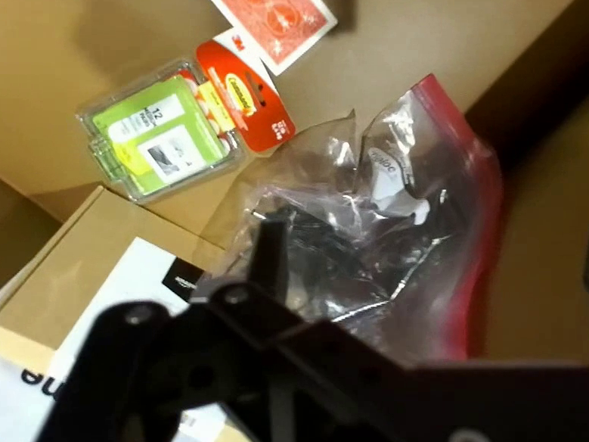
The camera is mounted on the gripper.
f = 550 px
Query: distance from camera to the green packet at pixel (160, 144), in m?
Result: 0.485
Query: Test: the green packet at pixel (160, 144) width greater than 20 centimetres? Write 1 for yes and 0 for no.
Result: 0
